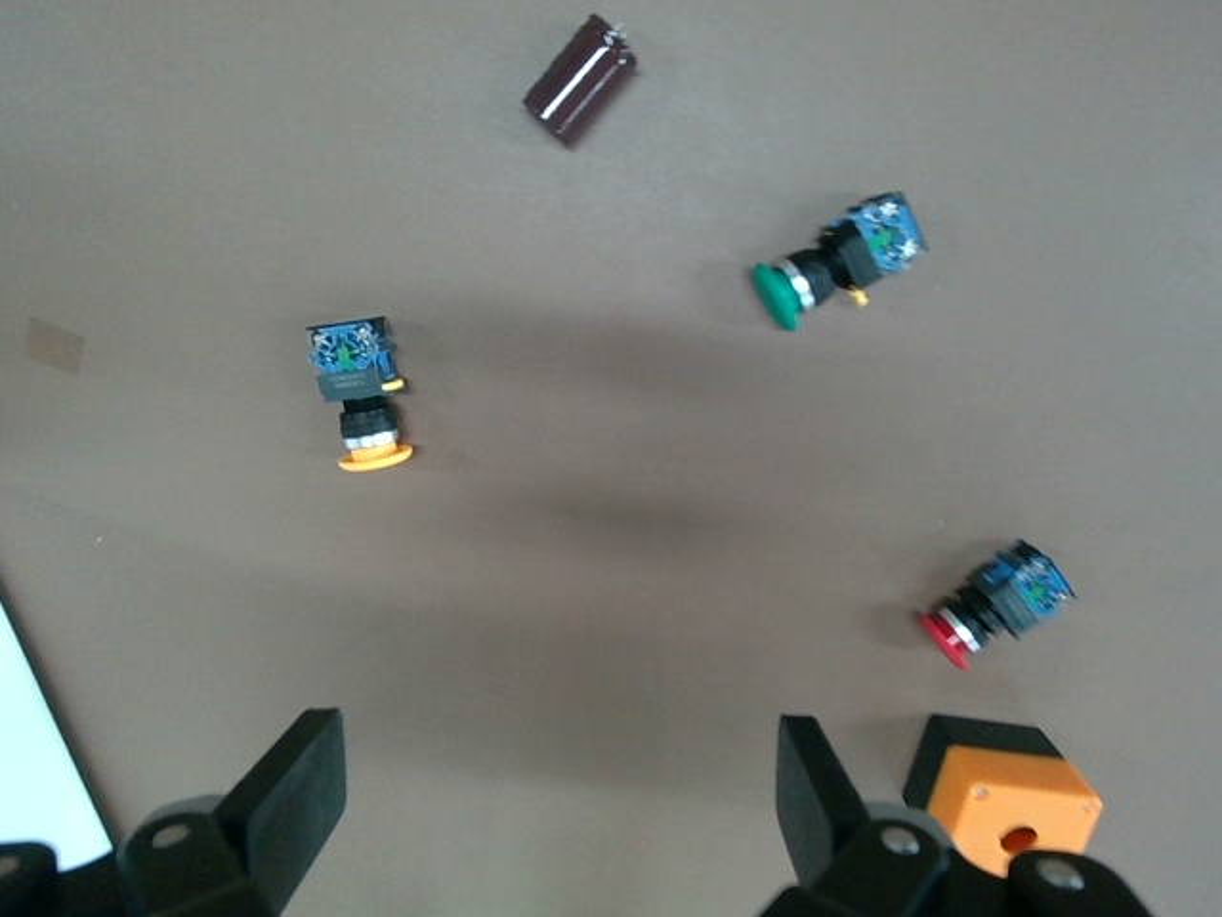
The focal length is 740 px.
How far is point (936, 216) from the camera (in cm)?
37.9
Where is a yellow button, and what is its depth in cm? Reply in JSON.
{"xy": [361, 392], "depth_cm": 38.2}
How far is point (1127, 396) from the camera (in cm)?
40.6
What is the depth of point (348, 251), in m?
0.388
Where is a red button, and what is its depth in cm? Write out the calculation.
Pixel: (993, 604)
Opposite edges: (938, 648), (1053, 562)
Size in the image = √((1053 − 938)² + (648 − 562)²) = 144 px
True size ≈ 7.9 cm
Distance = focal length × true size ÷ size in the image = 740 × 7.9 ÷ 144 = 40.6 cm
